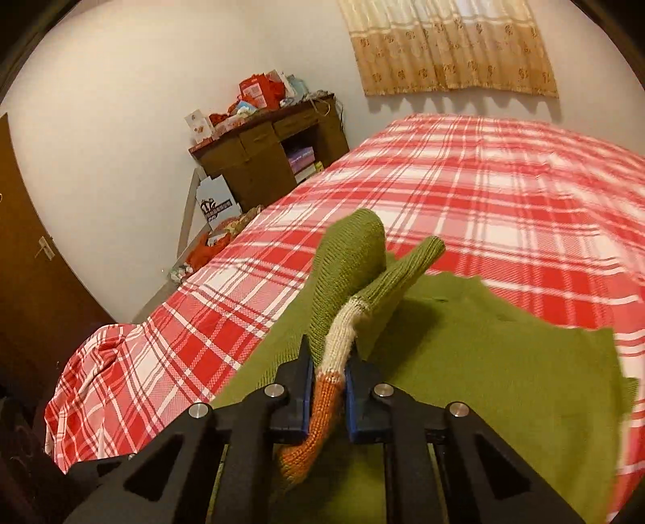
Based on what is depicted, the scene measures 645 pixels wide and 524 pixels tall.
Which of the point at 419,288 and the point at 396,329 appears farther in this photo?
the point at 419,288

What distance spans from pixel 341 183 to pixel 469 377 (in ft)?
1.280

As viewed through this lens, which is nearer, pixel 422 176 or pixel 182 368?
pixel 182 368

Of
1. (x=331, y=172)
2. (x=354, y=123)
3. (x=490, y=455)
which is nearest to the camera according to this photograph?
(x=490, y=455)

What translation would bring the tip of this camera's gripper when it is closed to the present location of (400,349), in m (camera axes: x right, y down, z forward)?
(0.050, 0.013, 0.032)

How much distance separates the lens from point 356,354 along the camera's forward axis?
0.098m

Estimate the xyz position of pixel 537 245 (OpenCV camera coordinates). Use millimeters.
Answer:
(223, -33, 188)

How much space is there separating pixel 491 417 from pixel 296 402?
0.117 meters

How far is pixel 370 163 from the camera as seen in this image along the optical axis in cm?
47.8

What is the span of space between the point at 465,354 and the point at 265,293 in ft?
0.655

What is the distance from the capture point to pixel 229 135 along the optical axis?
1.144 m

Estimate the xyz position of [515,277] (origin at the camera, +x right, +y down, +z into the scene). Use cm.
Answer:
(17.0, 0.0, 17.5)

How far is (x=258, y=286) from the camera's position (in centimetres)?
27.2

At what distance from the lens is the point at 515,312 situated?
14.8cm

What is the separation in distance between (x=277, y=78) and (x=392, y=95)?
90.5 centimetres

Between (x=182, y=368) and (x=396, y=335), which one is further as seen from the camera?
(x=182, y=368)

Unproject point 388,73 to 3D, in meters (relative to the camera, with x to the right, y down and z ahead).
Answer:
(0.436, -1.422, 1.260)

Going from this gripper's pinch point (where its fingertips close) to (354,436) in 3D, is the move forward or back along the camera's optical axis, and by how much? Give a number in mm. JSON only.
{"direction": "back", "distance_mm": 67}

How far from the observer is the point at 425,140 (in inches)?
21.13

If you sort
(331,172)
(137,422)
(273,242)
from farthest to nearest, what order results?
(331,172) → (273,242) → (137,422)

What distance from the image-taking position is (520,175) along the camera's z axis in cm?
29.4

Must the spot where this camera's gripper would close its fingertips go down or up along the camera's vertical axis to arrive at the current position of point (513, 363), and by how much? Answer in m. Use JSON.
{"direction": "down", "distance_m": 0.021}

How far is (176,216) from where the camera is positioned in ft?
4.686

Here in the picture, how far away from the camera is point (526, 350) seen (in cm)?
12.3

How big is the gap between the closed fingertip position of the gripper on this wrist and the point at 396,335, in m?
0.065

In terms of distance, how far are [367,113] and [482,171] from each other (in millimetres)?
1721

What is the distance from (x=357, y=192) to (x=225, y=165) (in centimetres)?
129.7
